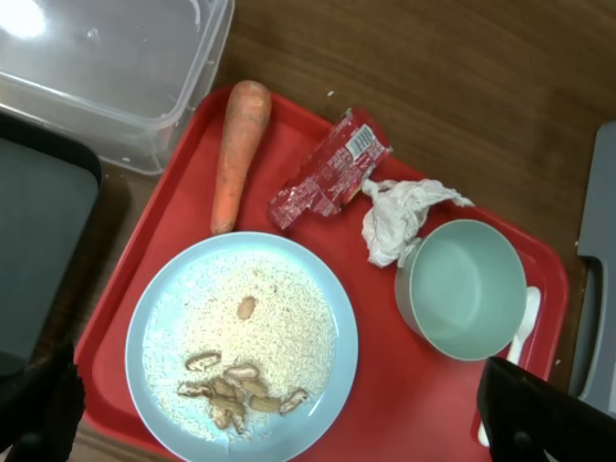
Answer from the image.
Please tell me the depth of the tray at (383, 411) as seen from the camera. [centimeters] Leave out the unit.
=> 37.6
distance from camera to the surface at (483, 50), in centimeters? Leave out the unit.
=> 46.8
Let me know the depth of the surface at (175, 326). [centimeters] Leave out the unit.
=> 32.0
Please determine how far apart the surface at (111, 366) and the tray at (383, 411) are. [centimeters] Leave out the unit.
=> 23.5
